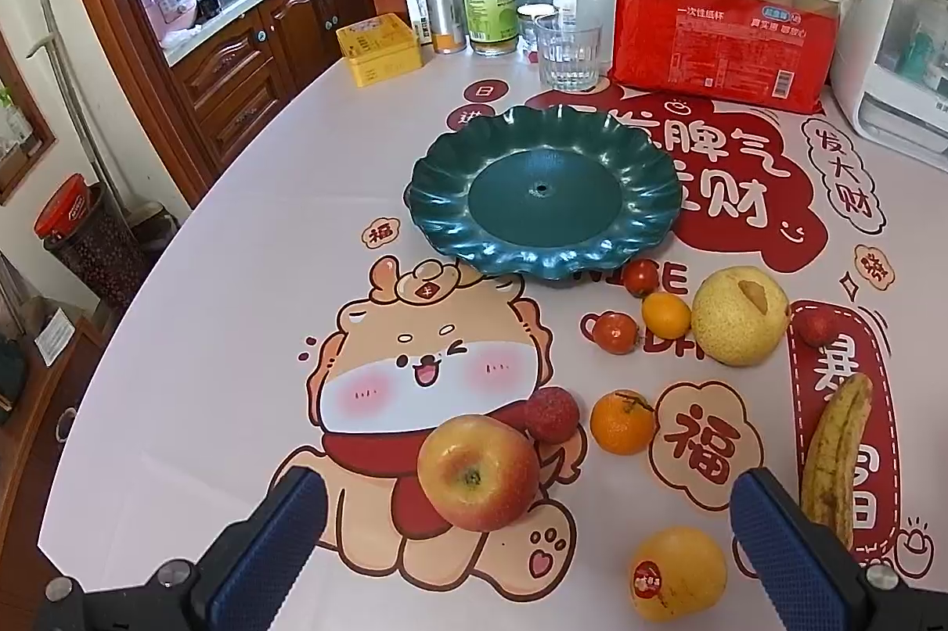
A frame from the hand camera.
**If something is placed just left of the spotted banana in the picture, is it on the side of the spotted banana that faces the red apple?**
Yes

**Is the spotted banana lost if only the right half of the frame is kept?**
No

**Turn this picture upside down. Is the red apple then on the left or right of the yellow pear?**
Right

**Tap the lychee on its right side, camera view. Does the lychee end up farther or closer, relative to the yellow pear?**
Farther

